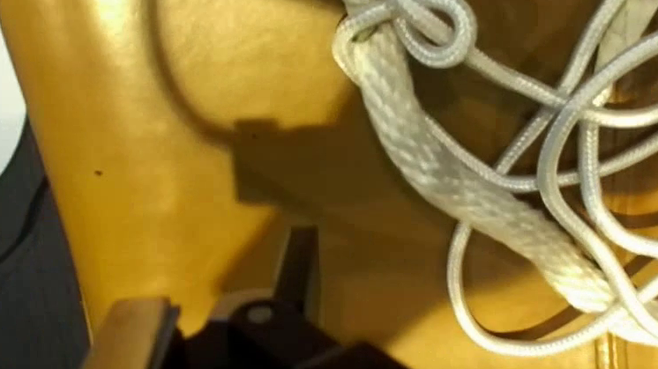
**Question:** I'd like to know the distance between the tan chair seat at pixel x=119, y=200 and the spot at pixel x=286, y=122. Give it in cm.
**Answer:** 7.2

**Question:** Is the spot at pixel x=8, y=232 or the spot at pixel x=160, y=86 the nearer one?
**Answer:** spot at pixel x=160, y=86

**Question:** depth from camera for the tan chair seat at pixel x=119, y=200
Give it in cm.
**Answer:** 25.5

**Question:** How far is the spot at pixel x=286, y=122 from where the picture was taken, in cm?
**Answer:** 23.8

